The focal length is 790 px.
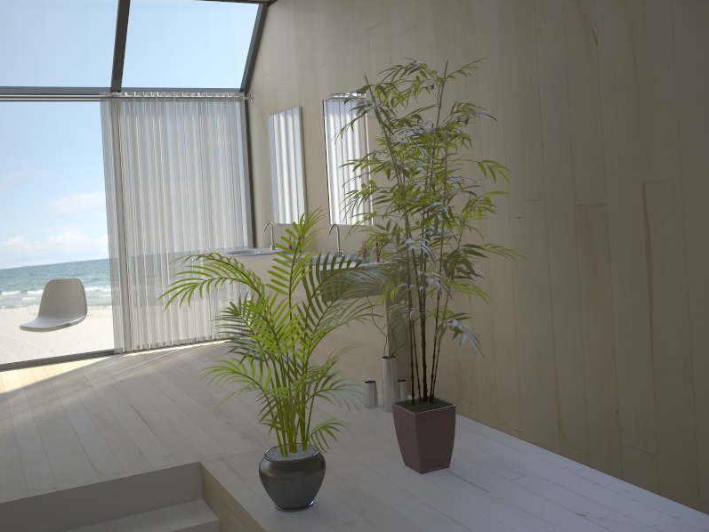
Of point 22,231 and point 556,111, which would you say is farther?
point 22,231

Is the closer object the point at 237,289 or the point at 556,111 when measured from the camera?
the point at 556,111

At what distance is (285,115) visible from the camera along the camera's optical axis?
597cm

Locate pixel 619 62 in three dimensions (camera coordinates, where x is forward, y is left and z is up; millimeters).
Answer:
(2935, -1011, 773)

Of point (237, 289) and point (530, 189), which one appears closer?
point (530, 189)

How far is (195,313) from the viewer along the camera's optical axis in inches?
260

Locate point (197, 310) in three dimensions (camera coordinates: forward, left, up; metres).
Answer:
(6.65, 1.31, -0.37)

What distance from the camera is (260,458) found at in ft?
12.2

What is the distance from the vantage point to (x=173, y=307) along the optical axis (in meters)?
6.53

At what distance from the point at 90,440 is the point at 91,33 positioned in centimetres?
1342

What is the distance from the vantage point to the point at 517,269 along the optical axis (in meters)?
3.64

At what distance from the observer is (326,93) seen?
533 centimetres

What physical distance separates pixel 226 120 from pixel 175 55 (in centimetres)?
1035

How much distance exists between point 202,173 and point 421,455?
12.7 ft

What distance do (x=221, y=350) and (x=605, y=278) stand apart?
388cm

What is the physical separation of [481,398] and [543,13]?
1.89 m

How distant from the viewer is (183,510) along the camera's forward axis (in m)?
3.61

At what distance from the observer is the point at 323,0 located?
523 centimetres

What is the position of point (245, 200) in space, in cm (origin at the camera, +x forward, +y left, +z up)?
(674, 93, 56)

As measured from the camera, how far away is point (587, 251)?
3212 millimetres

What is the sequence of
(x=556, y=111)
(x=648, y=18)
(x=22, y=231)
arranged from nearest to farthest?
(x=648, y=18), (x=556, y=111), (x=22, y=231)

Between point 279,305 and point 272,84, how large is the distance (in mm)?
3726

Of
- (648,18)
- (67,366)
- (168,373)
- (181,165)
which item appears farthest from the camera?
(181,165)
